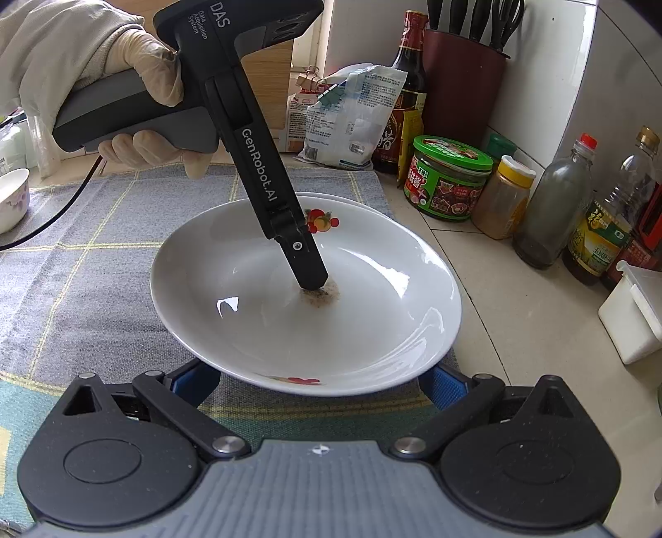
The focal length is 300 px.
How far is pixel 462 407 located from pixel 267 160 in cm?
11.9

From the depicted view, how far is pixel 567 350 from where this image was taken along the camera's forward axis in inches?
9.09

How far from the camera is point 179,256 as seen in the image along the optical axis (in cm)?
15.7

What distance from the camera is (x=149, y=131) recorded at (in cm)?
14.6

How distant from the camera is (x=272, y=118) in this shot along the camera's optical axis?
369 mm

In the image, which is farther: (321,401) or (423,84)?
(423,84)

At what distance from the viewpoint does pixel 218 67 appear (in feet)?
0.37

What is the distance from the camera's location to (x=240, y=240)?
191 millimetres

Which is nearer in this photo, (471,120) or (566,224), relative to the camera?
(566,224)

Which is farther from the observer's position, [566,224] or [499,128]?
[499,128]

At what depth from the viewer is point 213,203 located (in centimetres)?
32.2

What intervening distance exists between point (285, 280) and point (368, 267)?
5.7 cm

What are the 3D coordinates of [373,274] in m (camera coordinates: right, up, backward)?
(0.035, 0.006, -0.198)

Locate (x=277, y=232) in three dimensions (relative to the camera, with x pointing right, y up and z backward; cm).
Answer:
(-2.0, 2.3, -14.0)

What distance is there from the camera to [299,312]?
0.558 feet

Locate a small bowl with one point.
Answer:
(13, 199)

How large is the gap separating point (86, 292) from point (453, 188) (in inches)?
15.45

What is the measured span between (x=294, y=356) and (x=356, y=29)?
0.49 m
